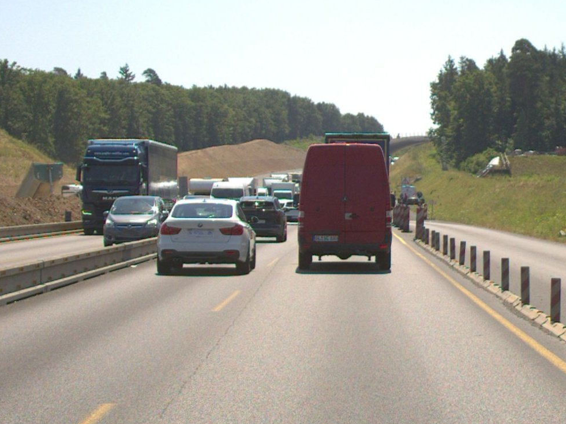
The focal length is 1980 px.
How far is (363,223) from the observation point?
40.0 m

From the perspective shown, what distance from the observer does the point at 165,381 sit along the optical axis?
16.3 meters

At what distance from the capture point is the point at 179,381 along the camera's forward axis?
16335 millimetres

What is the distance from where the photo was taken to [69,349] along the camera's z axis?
19.9 meters

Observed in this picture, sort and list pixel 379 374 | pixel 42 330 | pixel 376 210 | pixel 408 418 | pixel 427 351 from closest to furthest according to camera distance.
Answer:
pixel 408 418 → pixel 379 374 → pixel 427 351 → pixel 42 330 → pixel 376 210

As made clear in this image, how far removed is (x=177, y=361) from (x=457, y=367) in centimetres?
258

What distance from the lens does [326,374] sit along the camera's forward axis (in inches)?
670

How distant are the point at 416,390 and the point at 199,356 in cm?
379

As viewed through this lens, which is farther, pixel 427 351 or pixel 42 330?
pixel 42 330

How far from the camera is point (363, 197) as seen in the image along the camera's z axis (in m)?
40.0

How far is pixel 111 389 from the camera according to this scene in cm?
1569

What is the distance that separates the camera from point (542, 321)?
80.3 ft

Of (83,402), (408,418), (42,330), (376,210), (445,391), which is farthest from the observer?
(376,210)

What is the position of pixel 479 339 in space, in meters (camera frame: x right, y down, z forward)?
(2.09, 1.36, 21.07)

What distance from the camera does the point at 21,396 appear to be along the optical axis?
15.2 m

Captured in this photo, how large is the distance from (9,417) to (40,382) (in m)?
2.54

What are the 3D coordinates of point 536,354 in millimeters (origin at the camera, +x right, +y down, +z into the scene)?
(2485, 1392, 19307)

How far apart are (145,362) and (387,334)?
4.29m

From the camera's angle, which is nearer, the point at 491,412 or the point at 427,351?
the point at 491,412

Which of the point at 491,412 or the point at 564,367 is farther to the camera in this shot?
the point at 564,367

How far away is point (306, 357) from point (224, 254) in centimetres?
1890

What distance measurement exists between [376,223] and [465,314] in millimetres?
14134

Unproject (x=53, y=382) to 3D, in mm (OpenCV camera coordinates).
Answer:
(-1885, 1397, 16388)
